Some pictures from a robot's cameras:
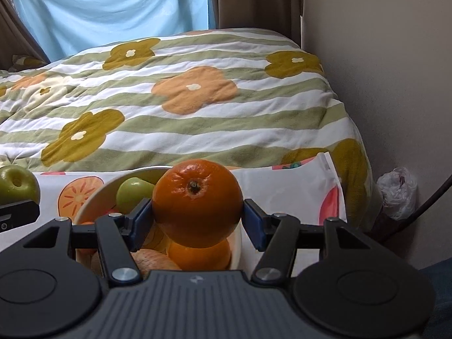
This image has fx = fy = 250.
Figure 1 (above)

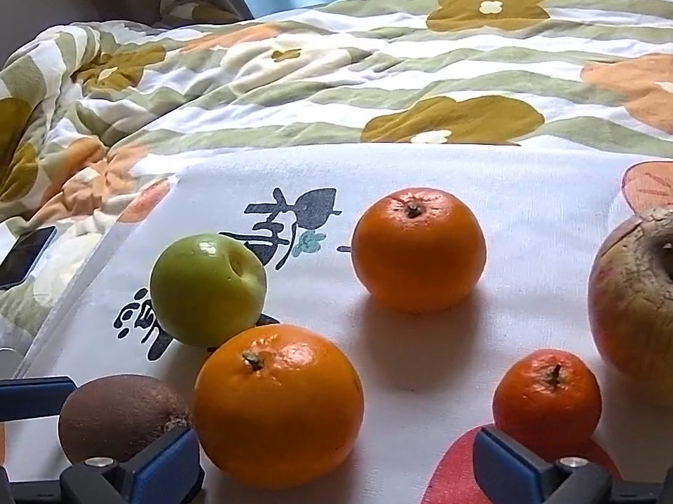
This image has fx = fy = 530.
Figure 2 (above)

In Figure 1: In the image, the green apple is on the left.
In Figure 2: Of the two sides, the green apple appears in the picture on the left.
